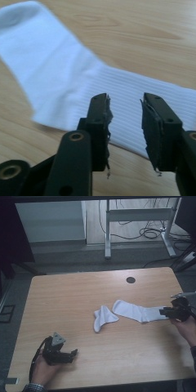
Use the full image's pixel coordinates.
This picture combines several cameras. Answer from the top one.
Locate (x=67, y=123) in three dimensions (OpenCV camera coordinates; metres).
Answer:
(-0.029, 0.024, 0.173)

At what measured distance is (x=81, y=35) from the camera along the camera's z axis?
0.22m

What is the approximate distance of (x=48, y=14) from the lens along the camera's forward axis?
9.53 inches

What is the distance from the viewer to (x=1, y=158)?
0.17 meters

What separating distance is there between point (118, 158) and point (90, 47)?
0.12 m

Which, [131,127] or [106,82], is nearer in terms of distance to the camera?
[131,127]

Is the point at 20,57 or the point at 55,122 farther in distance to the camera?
the point at 20,57

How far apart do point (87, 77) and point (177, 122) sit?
0.423ft

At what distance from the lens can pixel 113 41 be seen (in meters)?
0.20

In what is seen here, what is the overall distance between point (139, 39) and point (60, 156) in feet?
0.56

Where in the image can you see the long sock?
[100, 86]

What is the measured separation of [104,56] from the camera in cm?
19.7

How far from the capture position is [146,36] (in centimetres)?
19.8

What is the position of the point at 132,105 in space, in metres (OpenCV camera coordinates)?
(0.033, 0.007, 0.168)

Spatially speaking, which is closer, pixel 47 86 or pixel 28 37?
pixel 47 86

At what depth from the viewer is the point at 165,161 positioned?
7.6cm

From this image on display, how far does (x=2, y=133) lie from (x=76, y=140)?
0.14m

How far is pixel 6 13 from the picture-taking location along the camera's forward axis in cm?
25.7
